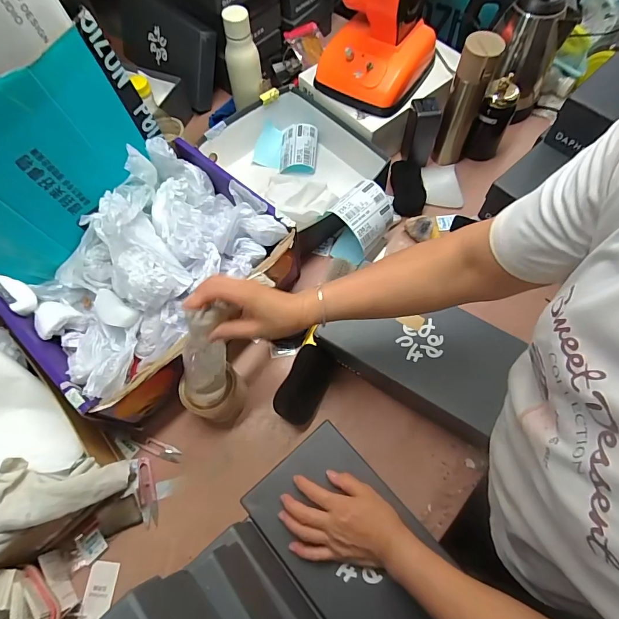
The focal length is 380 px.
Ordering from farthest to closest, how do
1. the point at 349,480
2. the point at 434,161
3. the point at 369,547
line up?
the point at 434,161 → the point at 349,480 → the point at 369,547

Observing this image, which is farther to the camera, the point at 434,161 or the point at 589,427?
the point at 434,161

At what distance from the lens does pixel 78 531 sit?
0.569 meters

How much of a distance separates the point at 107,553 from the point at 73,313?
364mm

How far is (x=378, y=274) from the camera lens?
44.8 cm

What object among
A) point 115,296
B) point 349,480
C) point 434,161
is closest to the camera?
point 349,480

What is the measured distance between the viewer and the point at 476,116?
754mm

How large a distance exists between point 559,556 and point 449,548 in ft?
0.963

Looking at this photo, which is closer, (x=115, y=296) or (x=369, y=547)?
(x=369, y=547)

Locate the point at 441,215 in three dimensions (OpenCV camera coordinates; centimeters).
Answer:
(26.8, -18.9, 77.5)

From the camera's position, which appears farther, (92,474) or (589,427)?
(92,474)

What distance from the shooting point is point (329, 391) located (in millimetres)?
637

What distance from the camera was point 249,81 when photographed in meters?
0.800

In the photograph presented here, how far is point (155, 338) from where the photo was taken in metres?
0.590

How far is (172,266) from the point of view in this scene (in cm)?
59.8

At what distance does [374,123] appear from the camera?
743mm

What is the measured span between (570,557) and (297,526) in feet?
0.965

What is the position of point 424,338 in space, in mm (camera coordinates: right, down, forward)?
(176, 44, 577)

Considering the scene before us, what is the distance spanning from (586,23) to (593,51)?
0.107m

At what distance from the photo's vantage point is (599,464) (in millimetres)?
238

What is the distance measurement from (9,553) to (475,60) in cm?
99.7

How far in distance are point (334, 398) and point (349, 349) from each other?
0.107m

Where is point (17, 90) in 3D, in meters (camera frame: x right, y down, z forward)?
(-0.345, -0.258, 0.467)
